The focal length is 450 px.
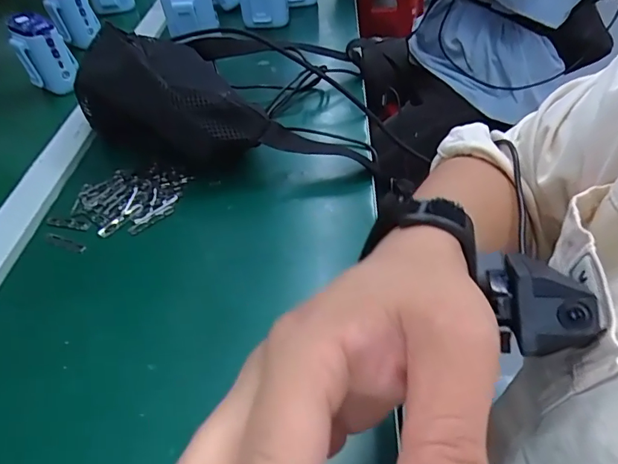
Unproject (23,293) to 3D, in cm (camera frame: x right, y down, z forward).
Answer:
(-21.6, 4.7, 34.0)

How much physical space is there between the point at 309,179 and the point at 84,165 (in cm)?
23.6

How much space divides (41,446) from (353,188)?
294 millimetres

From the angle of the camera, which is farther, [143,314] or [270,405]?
[143,314]

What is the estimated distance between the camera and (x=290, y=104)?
1.653 ft

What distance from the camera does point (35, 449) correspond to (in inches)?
10.43

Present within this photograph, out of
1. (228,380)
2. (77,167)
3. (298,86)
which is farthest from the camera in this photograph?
(298,86)

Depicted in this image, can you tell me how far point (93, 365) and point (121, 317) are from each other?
38 millimetres

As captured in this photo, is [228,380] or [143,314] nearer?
[228,380]

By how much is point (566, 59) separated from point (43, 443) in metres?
0.878

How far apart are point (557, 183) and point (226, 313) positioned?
0.740 ft

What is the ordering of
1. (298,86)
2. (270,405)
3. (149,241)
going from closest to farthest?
(270,405) → (149,241) → (298,86)

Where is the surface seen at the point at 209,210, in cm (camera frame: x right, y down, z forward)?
(-8.7, -1.9, 39.4)

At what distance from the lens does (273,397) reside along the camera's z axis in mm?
114

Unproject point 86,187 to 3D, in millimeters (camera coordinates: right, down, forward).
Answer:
(-213, -42, 432)

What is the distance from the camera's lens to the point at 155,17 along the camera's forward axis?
2.211 ft

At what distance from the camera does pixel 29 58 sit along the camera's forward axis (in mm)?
548

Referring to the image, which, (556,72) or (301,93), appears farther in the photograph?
(556,72)

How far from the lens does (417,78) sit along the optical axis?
2.879ft

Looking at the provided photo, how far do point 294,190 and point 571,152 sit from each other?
22.9cm

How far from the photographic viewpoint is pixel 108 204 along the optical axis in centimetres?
40.8

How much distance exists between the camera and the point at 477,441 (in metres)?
0.107

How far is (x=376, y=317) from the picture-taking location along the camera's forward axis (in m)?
0.129
